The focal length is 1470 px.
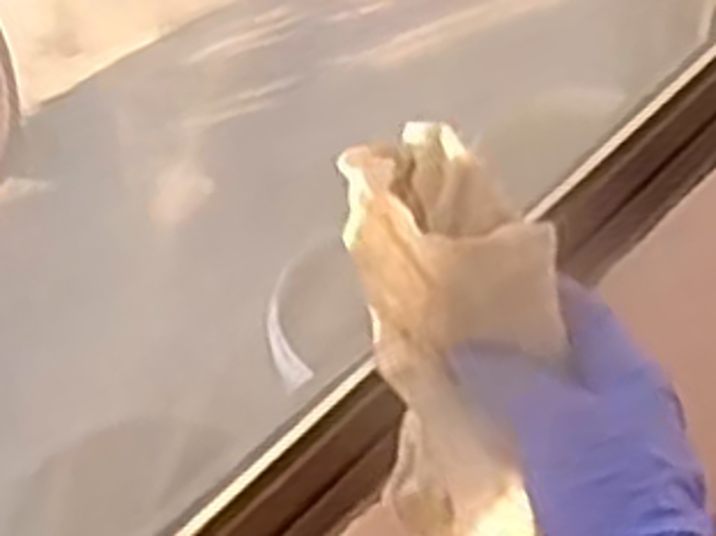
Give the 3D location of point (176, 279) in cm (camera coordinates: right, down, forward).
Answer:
(-34.5, 2.2, 278.3)

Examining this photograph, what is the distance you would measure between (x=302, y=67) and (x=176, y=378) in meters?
0.645

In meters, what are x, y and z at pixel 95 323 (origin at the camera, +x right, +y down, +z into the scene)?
(-0.495, 0.104, 2.759)

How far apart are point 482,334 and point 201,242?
225.6cm

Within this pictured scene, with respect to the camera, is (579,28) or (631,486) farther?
(579,28)

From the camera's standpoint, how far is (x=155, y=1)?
2715 mm

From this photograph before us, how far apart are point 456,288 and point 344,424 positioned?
0.253 m

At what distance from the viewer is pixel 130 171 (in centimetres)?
272.2

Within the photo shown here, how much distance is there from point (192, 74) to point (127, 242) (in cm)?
33.6

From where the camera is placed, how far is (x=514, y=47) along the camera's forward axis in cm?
260.9

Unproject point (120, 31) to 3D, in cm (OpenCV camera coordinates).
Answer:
(-43.4, -43.4, 268.6)

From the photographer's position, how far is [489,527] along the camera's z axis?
585mm

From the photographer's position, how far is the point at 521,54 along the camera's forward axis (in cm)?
258.6

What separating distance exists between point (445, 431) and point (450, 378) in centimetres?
2.3

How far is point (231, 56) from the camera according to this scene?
2.775 metres

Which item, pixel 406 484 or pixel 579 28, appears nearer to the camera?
pixel 406 484

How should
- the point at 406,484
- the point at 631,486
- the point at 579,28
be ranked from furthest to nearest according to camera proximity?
the point at 579,28
the point at 406,484
the point at 631,486

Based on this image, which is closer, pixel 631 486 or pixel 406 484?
pixel 631 486

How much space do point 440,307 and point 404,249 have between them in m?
0.025

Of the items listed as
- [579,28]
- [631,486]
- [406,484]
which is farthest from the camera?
[579,28]

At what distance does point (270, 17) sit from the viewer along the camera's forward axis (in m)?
2.862

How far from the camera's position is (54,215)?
106.67 inches

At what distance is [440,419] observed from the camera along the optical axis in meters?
0.588
